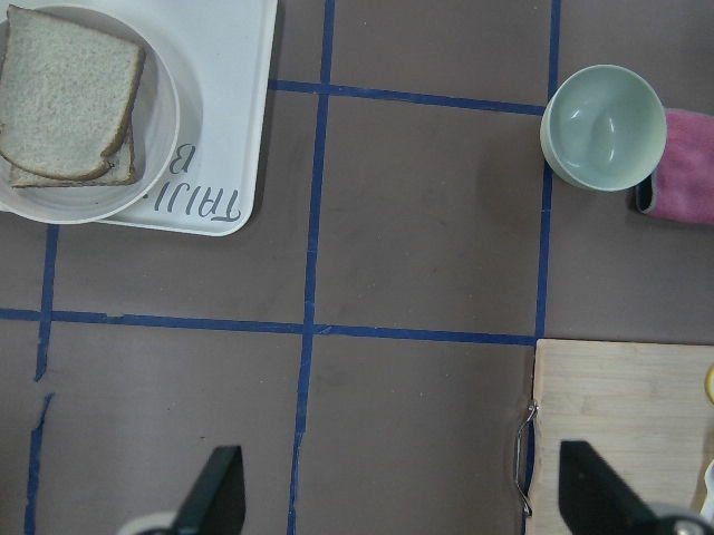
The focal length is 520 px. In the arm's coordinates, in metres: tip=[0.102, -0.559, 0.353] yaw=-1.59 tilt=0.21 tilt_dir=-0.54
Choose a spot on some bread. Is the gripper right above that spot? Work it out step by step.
Bread: pixel (70, 75)
Going straight down, the gripper lands at: (335, 352)
Offset right in the image ~ -0.227 m
Offset up in the image ~ 0.249 m
Image right, in the arm's axes = (cos(yaw), sin(yaw)) = (cos(-1.59), sin(-1.59)) = (-0.019, -1.000)
Image up, in the arm's axes = (-sin(yaw), cos(yaw)) = (1.000, -0.019)
Move = offset right * image right + offset up * image up = -0.227 * (-0.019, -1.000) + 0.249 * (1.000, -0.019) = (0.253, 0.222) m
Target = tip + move = (0.102, -0.559) + (0.253, 0.222) = (0.355, -0.337) m
Distance to move = sqrt(0.253**2 + 0.222**2) = 0.337 m
Lined up (within 0.02 m)? 0.337 >= 0.02, so no
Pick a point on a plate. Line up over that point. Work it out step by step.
Plate: pixel (157, 108)
Going straight down, the gripper lands at: (335, 352)
Offset right in the image ~ -0.167 m
Offset up in the image ~ 0.238 m
Image right, in the arm's axes = (cos(yaw), sin(yaw)) = (cos(-1.59), sin(-1.59)) = (-0.019, -1.000)
Image up, in the arm's axes = (-sin(yaw), cos(yaw)) = (1.000, -0.019)
Move = offset right * image right + offset up * image up = -0.167 * (-0.019, -1.000) + 0.238 * (1.000, -0.019) = (0.241, 0.162) m
Target = tip + move = (0.102, -0.559) + (0.241, 0.162) = (0.343, -0.397) m
Distance to move = sqrt(0.241**2 + 0.162**2) = 0.290 m
Lined up to begin with (within 0.02 m)? 0.290 >= 0.02, so no
